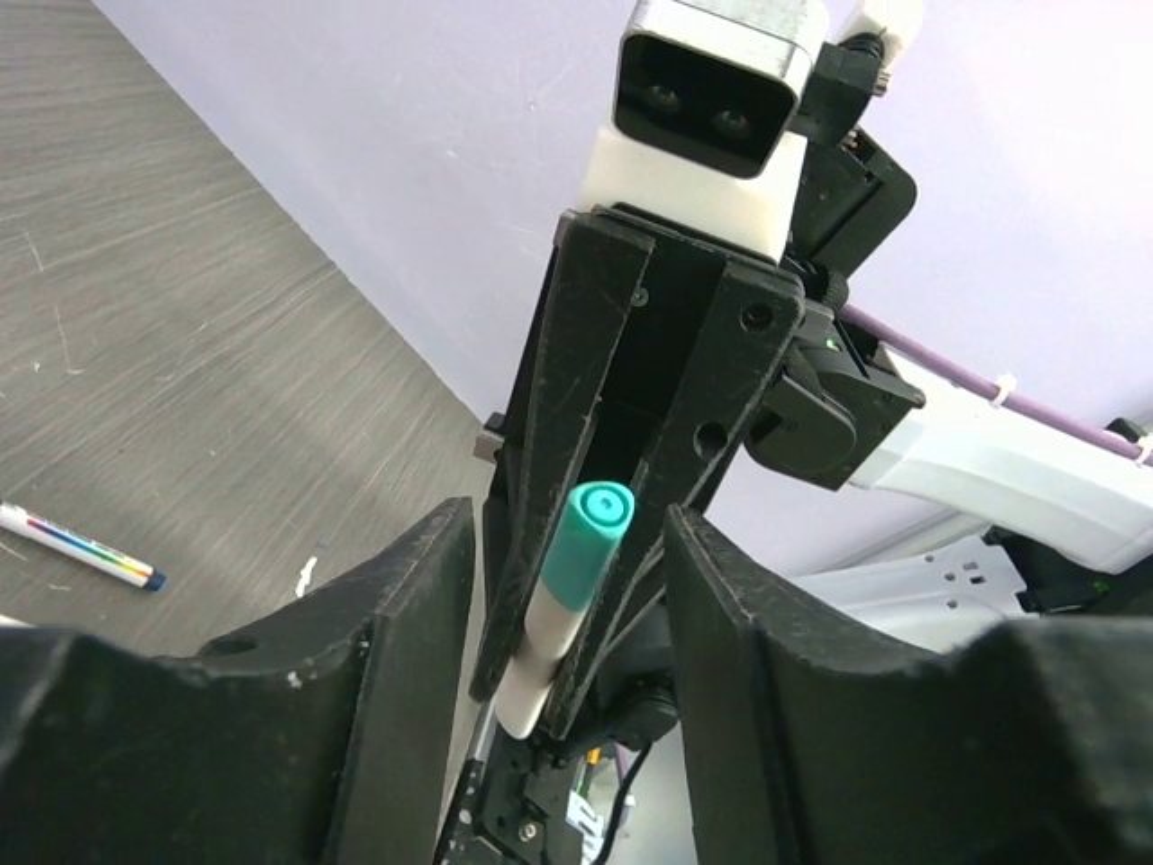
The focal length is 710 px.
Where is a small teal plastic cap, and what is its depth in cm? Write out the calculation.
Position in the image: (599, 509)
Opposite edges: (558, 528), (613, 556)
Apparent span = √((613 − 558)² + (556 − 528)²) = 62 px
True span ≈ 1.1 cm
Distance = focal length × true span ÷ apparent span = 710 × 1.1 ÷ 62 = 12.6 cm
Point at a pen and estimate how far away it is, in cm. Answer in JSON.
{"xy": [141, 577], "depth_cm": 33.8}
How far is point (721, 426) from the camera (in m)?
0.18
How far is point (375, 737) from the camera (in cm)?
8.1
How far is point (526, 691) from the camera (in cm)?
17.0
